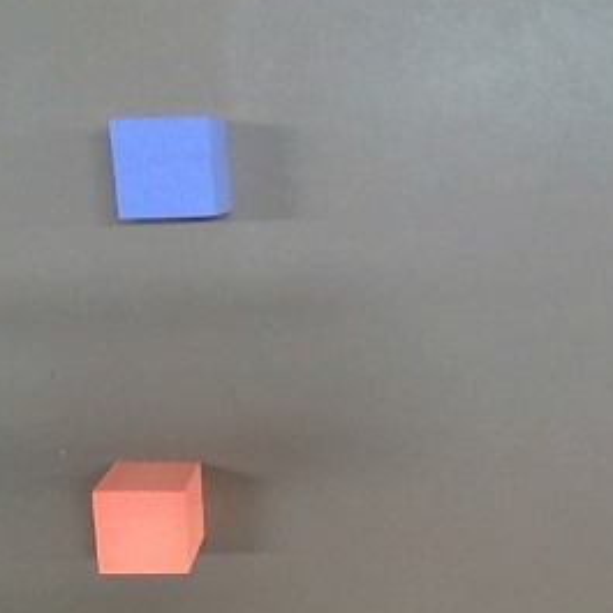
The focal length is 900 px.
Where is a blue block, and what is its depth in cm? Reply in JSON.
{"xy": [172, 170], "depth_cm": 54.3}
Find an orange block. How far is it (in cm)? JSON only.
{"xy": [146, 505], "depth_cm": 59.7}
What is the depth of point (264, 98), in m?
0.59
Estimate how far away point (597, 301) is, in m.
0.63
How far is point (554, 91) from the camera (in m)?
0.59
